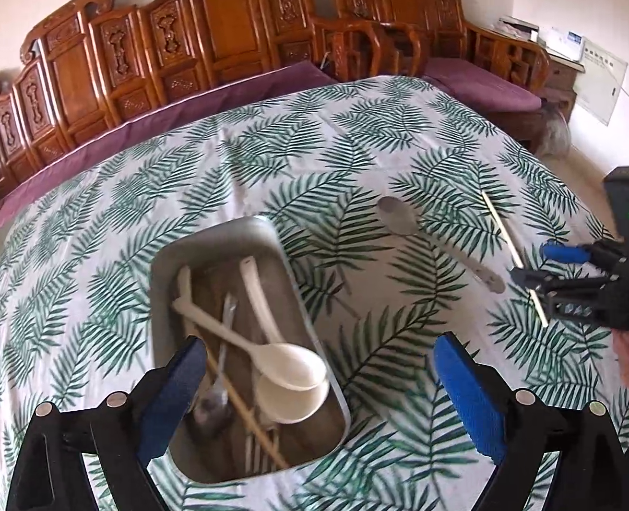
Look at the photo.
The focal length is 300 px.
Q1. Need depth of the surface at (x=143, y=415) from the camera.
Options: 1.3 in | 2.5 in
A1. 2.5 in

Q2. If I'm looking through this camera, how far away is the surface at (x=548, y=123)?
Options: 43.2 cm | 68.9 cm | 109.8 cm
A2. 109.8 cm

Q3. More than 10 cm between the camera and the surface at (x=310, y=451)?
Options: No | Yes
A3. Yes

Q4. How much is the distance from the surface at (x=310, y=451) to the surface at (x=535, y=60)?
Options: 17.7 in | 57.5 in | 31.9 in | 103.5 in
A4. 57.5 in

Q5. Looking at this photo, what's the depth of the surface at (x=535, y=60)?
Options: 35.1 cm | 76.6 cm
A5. 76.6 cm

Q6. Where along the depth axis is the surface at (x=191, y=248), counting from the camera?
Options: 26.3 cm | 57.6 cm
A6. 26.3 cm

